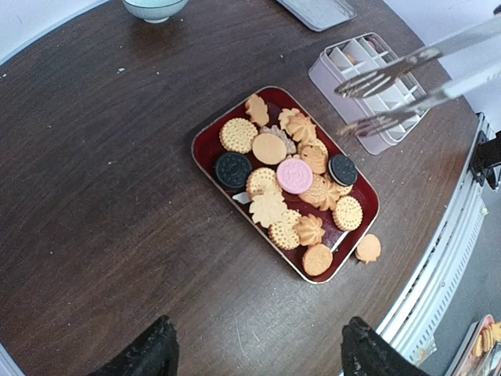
To get the pink cookie at pixel 294,175 farther from the gripper, should someone slide it left or right in the camera image?
A: left
B: right
B
Would a small leftward step of the gripper, as seen by the wrist camera, shrink its side-to-side gap to the pink cookie at pixel 294,175?
A: yes
B: no
B
